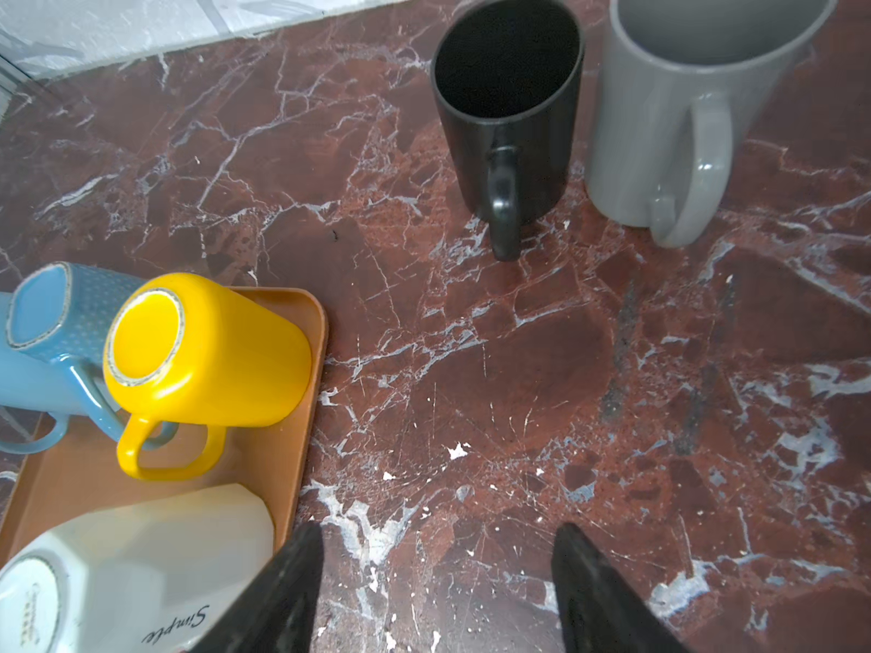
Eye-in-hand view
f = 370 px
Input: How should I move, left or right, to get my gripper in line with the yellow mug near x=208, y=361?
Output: Left.
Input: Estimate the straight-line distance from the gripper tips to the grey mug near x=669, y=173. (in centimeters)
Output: 20.2 centimeters.
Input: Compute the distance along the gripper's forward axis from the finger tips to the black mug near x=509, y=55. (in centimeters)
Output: 20.8 centimeters.
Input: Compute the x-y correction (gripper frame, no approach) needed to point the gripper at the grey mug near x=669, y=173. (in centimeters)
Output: Right by 12.6 centimeters, then up by 7.0 centimeters.
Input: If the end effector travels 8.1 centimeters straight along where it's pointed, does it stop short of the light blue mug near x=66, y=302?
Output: Yes.
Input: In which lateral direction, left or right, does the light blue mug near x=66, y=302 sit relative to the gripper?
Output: Left.
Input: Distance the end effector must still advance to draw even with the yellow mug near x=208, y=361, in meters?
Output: 0.107 meters.
